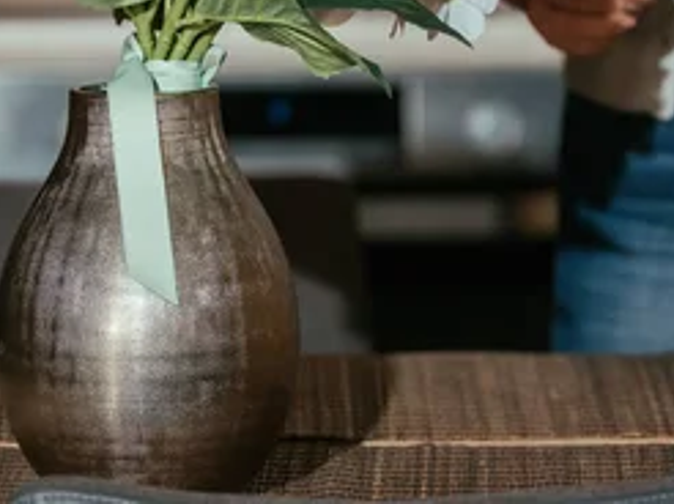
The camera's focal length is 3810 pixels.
Operator: What is the real-world size of the blue ribbon on vase seen at <149, 157> at its longest? No need to be exact. Tell me briefly.
Robot: 13 cm or so.
Operator: Find the distance between the metallic brown vase seen at <138, 341> and the camera. No need to be exact. Answer in a sentence.
Robot: The metallic brown vase seen at <138, 341> sits about 207 cm away.
